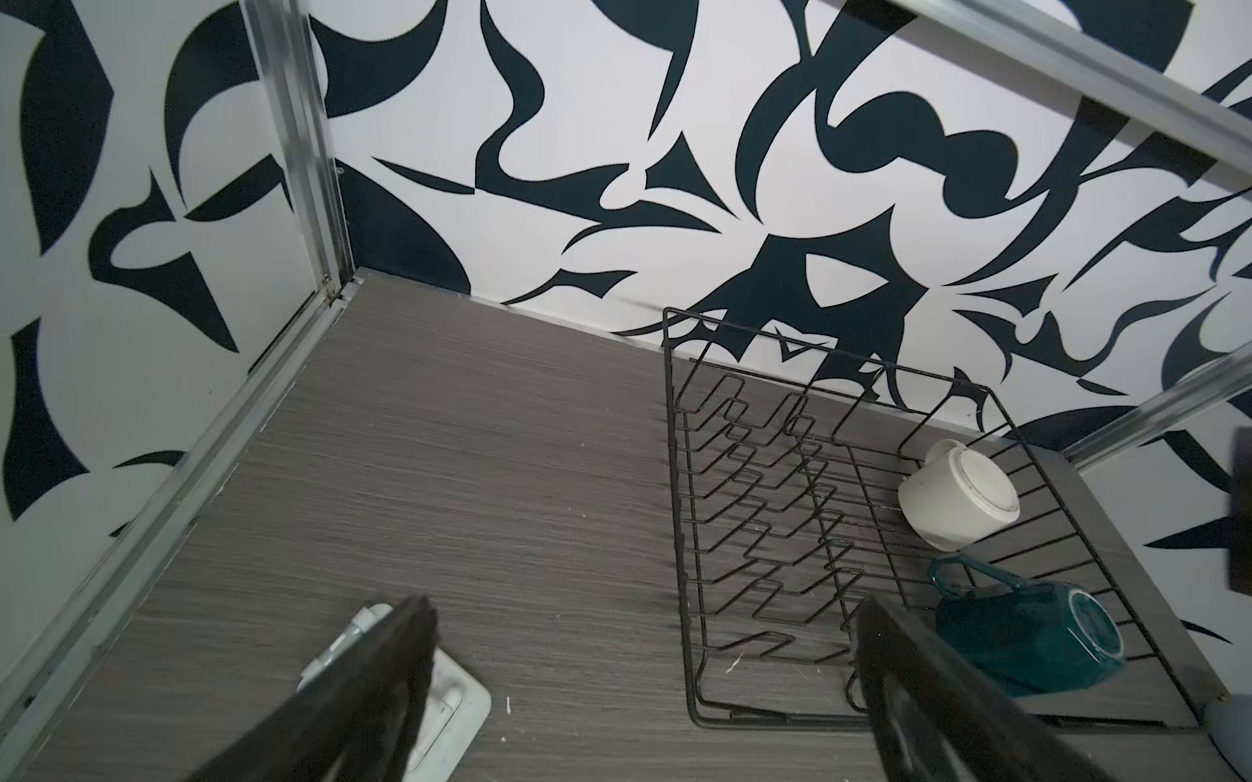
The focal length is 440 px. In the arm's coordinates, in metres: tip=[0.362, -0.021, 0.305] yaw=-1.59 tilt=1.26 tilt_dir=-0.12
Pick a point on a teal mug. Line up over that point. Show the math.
Teal mug: at (1041, 637)
Going straight down, the gripper lands at: (509, 772)
Error right in the image ≈ 0.395 m
Error up in the image ≈ 0.072 m
Image right, in the arm's axes = (cos(yaw), sin(yaw)) = (cos(-1.59), sin(-1.59)) = (-0.019, -1.000)
Image up, in the arm's axes = (-sin(yaw), cos(yaw)) = (1.000, -0.019)
Move = error right * image right + error up * image up = 0.395 * (-0.019, -1.000) + 0.072 * (1.000, -0.019) = (0.064, -0.396) m
Target = tip + move = (0.362, -0.021) + (0.064, -0.396) = (0.426, -0.417) m
Distance to move = sqrt(0.064^2 + (-0.396)^2) = 0.401 m
Lined up before moving (within 0.02 m)? 0.401 >= 0.02, so no
